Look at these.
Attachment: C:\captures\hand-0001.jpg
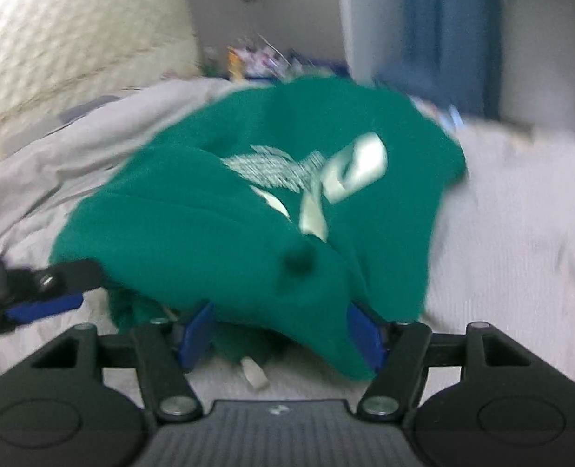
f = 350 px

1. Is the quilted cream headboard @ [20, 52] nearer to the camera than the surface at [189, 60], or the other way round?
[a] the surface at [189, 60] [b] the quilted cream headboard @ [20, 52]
b
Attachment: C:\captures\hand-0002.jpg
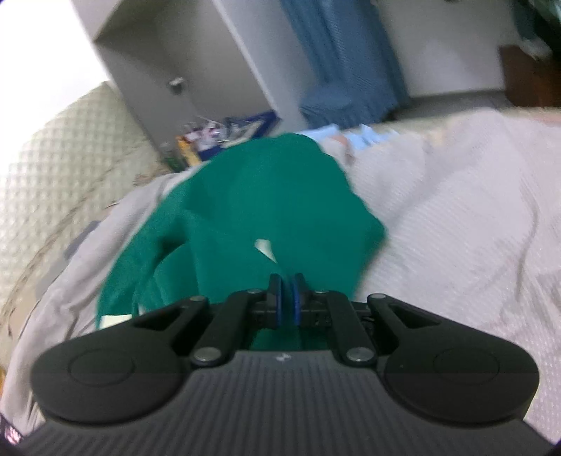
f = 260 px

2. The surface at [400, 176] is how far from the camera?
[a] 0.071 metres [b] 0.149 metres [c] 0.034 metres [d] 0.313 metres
d
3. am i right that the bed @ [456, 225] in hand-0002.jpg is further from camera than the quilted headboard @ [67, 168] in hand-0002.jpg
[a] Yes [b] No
b
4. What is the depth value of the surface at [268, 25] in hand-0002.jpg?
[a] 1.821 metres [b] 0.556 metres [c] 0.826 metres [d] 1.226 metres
d
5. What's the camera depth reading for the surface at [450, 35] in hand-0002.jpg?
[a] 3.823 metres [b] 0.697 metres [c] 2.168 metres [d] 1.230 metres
d
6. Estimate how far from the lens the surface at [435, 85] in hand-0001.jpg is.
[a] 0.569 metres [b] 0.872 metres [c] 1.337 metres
c
